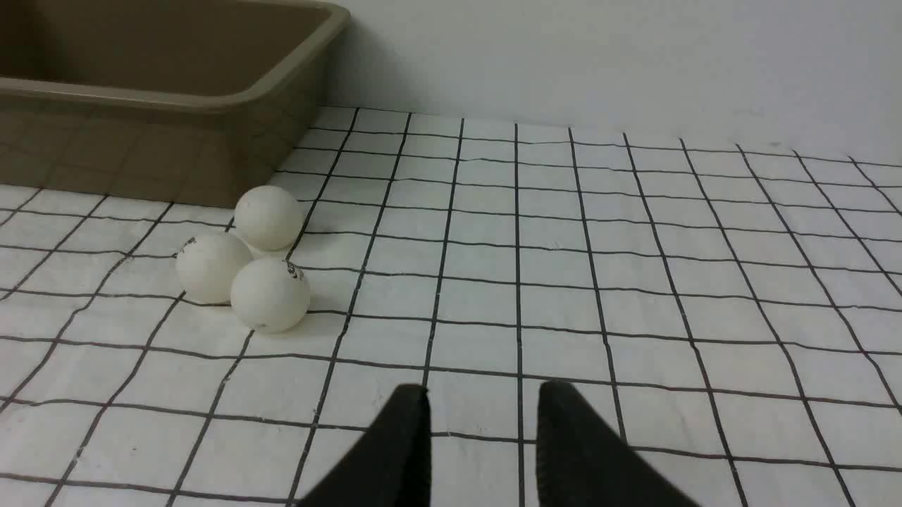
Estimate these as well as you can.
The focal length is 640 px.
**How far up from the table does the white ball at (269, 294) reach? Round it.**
approximately 4 cm

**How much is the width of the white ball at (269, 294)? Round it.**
approximately 4 cm

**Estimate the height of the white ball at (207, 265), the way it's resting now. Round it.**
approximately 4 cm

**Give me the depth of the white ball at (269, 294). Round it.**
approximately 32 cm

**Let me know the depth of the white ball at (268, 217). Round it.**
approximately 38 cm

